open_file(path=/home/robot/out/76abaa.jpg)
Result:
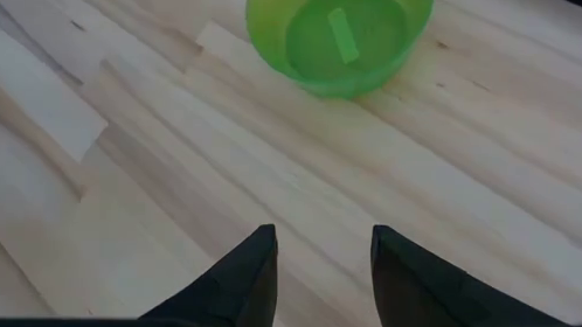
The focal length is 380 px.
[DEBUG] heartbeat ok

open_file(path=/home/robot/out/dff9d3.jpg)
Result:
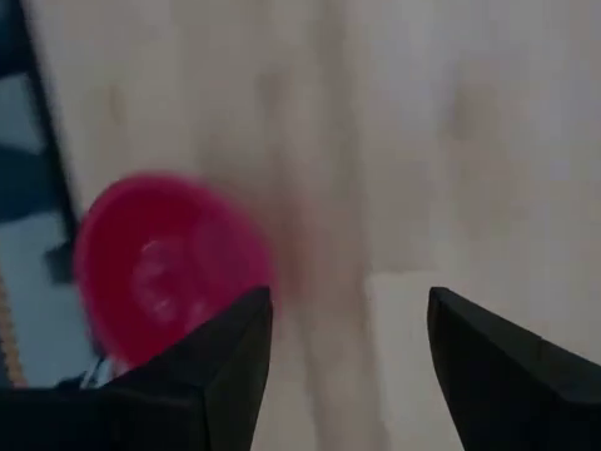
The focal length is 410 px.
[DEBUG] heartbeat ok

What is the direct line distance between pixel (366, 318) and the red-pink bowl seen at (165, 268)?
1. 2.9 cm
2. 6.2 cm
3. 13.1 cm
3.

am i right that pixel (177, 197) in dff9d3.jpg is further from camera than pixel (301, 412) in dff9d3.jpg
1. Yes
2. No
2.

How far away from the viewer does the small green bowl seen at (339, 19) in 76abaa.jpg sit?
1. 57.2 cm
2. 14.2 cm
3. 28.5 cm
3.

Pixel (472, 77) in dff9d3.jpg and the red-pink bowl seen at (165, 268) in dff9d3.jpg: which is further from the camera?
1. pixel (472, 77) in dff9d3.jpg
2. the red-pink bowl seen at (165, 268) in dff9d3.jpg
2.

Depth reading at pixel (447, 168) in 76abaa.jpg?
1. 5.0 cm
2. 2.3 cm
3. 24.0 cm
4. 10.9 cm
3.

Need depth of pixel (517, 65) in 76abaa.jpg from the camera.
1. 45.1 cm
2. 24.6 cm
2.

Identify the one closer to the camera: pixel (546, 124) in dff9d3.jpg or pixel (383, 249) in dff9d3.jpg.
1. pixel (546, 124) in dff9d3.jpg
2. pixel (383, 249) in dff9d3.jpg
1.

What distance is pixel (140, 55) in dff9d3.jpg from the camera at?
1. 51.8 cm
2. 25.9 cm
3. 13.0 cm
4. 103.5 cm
2.

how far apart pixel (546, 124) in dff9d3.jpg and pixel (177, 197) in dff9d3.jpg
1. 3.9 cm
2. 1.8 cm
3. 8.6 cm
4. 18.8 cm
4.

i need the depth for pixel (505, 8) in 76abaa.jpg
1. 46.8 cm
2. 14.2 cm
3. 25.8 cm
3.

